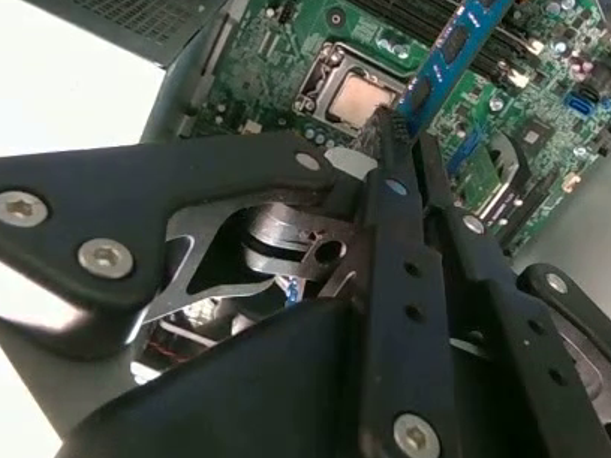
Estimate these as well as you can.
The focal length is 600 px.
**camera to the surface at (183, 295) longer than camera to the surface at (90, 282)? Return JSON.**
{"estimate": true}

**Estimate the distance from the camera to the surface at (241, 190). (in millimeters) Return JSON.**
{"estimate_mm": 102}

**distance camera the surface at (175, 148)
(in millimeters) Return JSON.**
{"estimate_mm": 103}

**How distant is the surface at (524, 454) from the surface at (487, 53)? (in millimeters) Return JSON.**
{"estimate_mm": 305}

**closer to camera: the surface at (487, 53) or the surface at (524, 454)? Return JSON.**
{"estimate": "surface at (524, 454)"}

